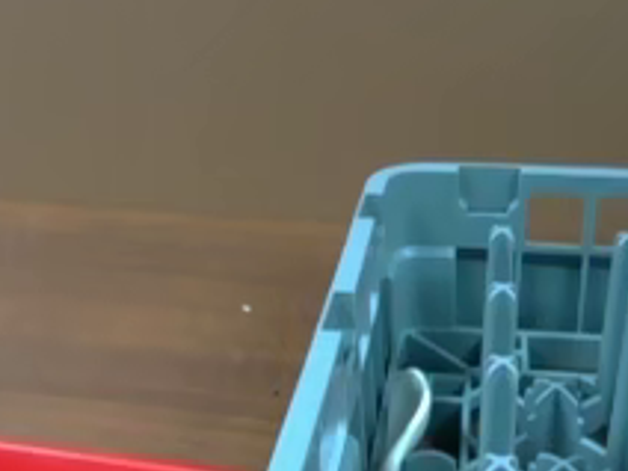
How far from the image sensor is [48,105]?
669 millimetres

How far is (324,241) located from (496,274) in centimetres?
19.3

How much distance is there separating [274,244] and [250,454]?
220 mm

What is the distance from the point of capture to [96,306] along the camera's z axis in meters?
0.55

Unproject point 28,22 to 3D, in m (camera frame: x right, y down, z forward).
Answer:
(-0.189, -0.141, 0.648)

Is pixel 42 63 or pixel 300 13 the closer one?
pixel 300 13

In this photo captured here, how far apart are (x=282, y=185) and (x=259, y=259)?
6.9cm

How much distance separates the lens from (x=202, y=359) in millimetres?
495

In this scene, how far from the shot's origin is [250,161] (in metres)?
0.65

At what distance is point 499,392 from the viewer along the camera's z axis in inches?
14.89

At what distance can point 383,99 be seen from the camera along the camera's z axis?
0.61m

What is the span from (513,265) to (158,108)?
0.975 feet

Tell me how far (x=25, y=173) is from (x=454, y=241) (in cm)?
36.5

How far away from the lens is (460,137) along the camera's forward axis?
60.7 cm

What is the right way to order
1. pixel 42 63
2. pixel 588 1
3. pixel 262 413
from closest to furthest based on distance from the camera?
pixel 262 413, pixel 588 1, pixel 42 63

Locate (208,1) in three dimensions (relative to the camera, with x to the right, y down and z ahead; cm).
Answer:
(-6.5, -14.7, 61.2)

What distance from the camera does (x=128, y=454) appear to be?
42.3 centimetres

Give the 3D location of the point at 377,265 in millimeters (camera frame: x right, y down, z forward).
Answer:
(27, 12, 398)

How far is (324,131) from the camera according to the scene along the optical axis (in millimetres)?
627

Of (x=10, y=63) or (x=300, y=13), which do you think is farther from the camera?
(x=10, y=63)

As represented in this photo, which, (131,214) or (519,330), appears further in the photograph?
(131,214)

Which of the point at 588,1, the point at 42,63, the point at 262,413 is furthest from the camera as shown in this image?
the point at 42,63

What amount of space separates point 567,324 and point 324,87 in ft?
0.79
